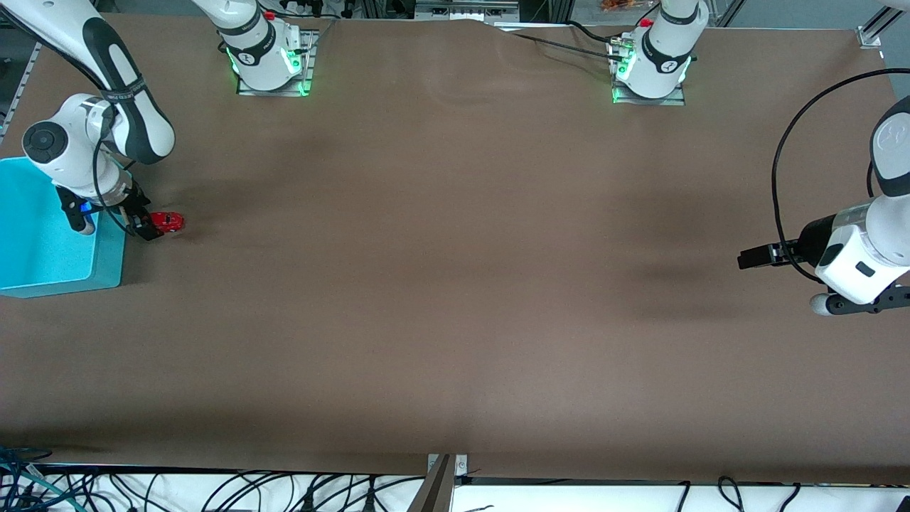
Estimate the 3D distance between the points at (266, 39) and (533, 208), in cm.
77.5
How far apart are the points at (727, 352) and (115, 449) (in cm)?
133.3
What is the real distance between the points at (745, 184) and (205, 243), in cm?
134.1
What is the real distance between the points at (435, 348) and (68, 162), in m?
0.75
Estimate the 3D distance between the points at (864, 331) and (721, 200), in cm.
42.0
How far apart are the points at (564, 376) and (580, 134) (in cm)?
62.1
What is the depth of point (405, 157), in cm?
119.2
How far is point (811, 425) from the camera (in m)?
0.99
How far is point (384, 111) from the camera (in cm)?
123.6
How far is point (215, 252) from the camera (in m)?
1.11
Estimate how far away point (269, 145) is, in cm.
120.3
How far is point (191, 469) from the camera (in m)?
0.96
